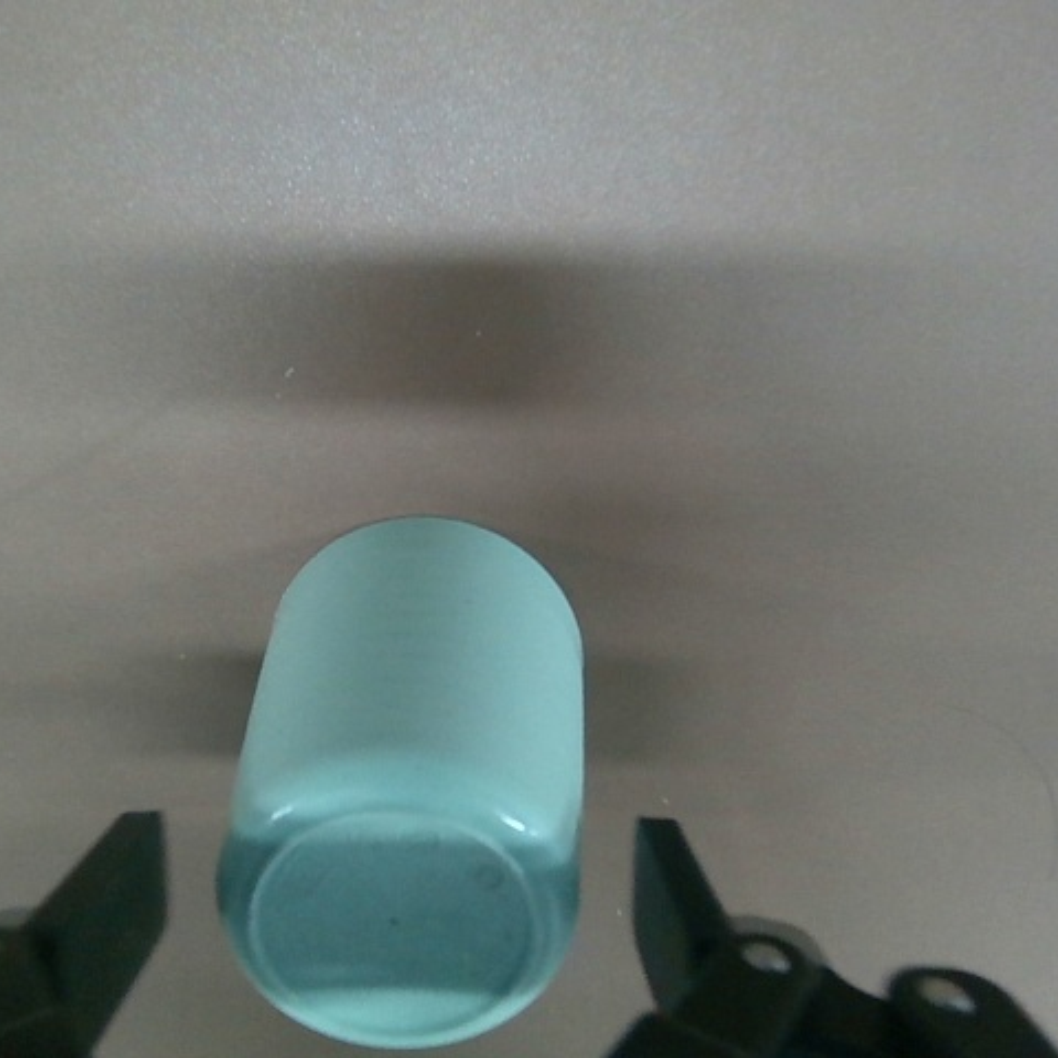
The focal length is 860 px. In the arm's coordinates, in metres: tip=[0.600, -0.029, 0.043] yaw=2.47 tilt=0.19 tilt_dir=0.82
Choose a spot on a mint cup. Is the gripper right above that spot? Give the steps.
Mint cup: pixel (406, 772)
Where the gripper would land: (407, 842)
Gap right in the picture ≈ 0.002 m
Gap up in the picture ≈ 0.035 m
Picture right, in the arm's axes = (cos(yaw), sin(yaw)) = (cos(2.47), sin(2.47)) = (-0.783, 0.622)
Picture up, in the arm's axes = (-sin(yaw), cos(yaw)) = (-0.622, -0.783)
Move = gap right × picture right + gap up × picture up = 0.002 × (-0.783, 0.622) + 0.035 × (-0.622, -0.783) = (-0.023, -0.026) m
Goal = tip + move = (0.600, -0.029) + (-0.023, -0.026) = (0.577, -0.055) m
Distance to move = √((-0.023)² + (-0.026)²) = 0.035 m
Lined up (within 0.02 m)? 0.035 ≥ 0.02, so no
